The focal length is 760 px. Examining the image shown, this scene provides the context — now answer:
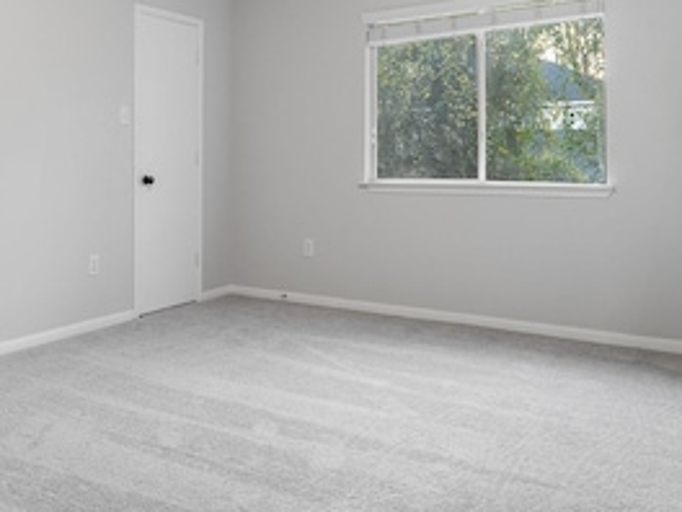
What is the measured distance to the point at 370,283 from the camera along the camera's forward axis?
5269 mm

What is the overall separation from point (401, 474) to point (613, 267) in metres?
2.31

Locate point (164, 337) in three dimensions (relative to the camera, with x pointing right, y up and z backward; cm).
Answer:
(-103, -45, -440)

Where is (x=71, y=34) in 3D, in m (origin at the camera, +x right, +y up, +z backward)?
(-1.59, 1.30, -4.20)

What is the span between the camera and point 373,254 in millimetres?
5236

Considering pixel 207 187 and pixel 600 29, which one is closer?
pixel 600 29

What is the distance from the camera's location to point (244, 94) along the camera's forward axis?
18.3 feet

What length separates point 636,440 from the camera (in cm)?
308

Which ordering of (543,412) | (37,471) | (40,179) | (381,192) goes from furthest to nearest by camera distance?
(381,192) → (40,179) → (543,412) → (37,471)

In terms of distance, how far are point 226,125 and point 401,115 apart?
136cm

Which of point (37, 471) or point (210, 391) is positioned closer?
point (37, 471)

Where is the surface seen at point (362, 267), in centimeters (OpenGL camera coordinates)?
(13, -5, -528)

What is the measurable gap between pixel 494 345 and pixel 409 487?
1962 millimetres

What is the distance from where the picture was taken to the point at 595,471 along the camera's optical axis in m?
2.78

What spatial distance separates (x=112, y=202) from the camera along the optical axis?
4.62 meters

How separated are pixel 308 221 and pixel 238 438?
270 cm

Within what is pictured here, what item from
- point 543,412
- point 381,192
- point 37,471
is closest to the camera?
point 37,471

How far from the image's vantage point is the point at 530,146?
472cm

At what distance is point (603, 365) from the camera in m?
4.08

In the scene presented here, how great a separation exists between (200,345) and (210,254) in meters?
1.43

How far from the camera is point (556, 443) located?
3.03 meters

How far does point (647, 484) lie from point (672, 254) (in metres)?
1.96
